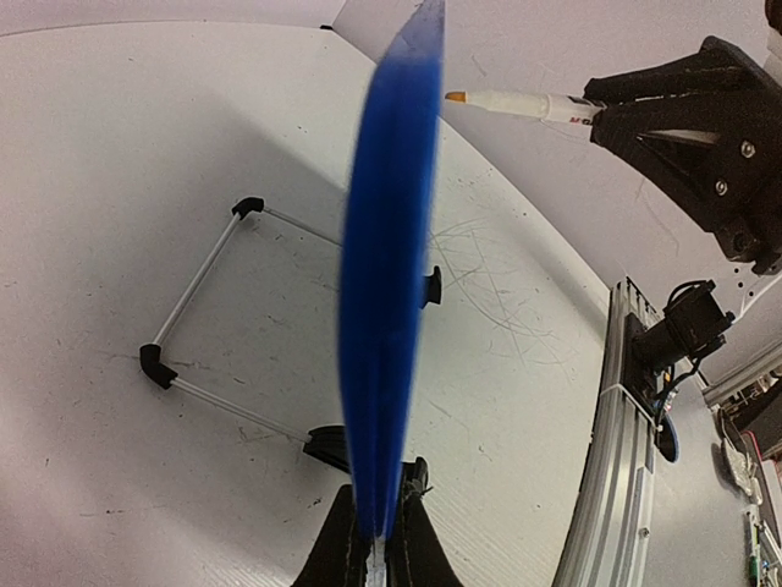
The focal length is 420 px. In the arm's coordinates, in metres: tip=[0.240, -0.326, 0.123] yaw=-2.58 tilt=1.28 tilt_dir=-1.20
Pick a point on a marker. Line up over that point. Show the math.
Marker: pixel (544, 107)
Where the gripper would land: (250, 545)
Error right in the picture ≈ 0.018 m
Error up in the picture ≈ 0.102 m
Picture right, in the arm's axes = (cos(yaw), sin(yaw)) = (cos(-2.58), sin(-2.58)) = (-0.846, -0.533)
Picture up, in the arm's axes = (-sin(yaw), cos(yaw)) = (0.533, -0.846)
Move = error right × picture right + error up × picture up = 0.018 × (-0.846, -0.533) + 0.102 × (0.533, -0.846) = (0.039, -0.096) m
New position = tip + move = (0.240, -0.326) + (0.039, -0.096) = (0.279, -0.422) m
Distance to move = √(0.039² + (-0.096)²) = 0.104 m
Lined up already (within 0.02 m)? 0.104 ≥ 0.02, so no
